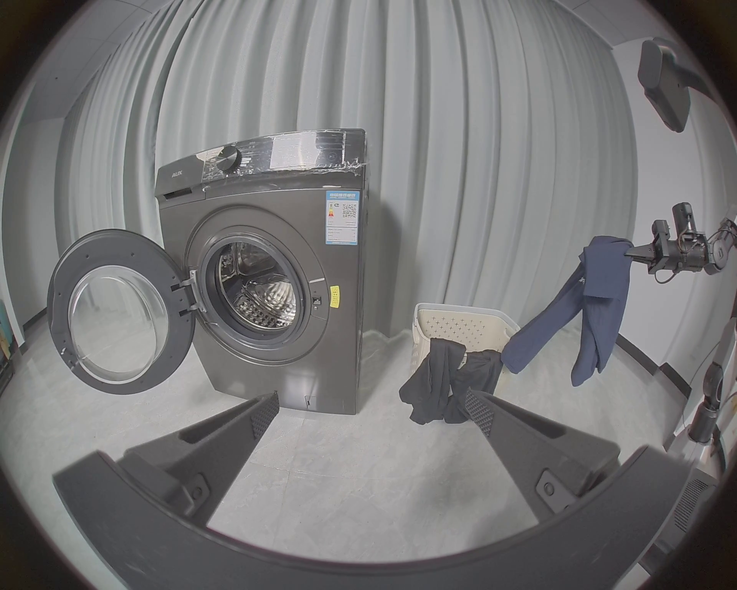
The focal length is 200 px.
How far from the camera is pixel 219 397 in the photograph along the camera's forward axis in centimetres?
64.3

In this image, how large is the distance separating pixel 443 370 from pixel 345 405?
0.349m

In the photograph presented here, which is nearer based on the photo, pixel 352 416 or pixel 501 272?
pixel 352 416

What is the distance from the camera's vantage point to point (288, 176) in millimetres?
354

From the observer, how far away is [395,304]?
0.990m

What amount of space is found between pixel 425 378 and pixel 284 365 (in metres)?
0.418

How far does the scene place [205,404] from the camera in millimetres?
598

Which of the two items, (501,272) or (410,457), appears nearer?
(410,457)

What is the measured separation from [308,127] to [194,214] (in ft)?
2.163

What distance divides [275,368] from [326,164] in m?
0.570

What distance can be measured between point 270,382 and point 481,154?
1280 mm

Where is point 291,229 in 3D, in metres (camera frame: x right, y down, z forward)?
(-0.163, -0.139, 0.407)

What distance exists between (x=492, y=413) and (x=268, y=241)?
48.4 centimetres

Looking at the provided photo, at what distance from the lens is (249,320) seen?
602 mm

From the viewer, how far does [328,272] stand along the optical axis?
1.439 feet

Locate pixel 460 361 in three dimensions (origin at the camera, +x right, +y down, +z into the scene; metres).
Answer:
(0.263, 0.189, 0.512)

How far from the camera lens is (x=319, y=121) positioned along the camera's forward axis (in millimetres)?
687

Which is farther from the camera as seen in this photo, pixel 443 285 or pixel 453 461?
pixel 443 285

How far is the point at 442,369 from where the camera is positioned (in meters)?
0.520

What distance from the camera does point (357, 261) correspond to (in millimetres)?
427

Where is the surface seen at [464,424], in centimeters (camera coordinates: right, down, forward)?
(36.7, 49.0, 61.9)
